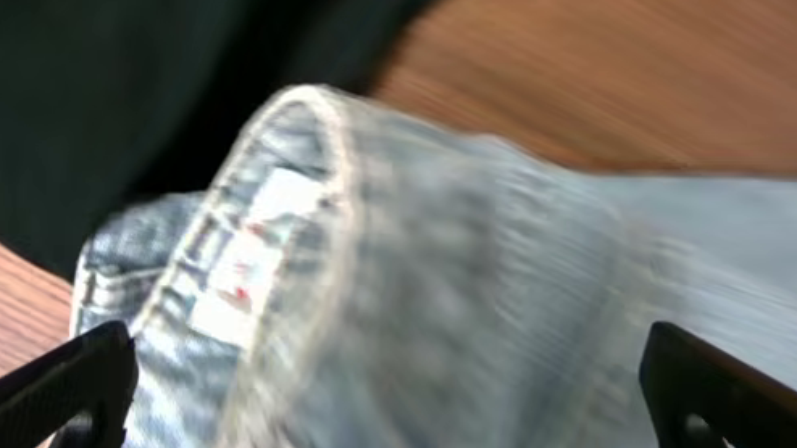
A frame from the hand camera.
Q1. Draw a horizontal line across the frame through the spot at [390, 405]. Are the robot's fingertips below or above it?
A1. above

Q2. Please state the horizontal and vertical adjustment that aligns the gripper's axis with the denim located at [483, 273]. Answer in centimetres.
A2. right by 2.8, down by 2.9

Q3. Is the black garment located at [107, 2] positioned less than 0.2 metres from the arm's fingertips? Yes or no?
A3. yes

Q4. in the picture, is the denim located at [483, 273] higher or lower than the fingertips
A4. higher

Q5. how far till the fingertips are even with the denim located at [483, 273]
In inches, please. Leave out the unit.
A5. 2.3

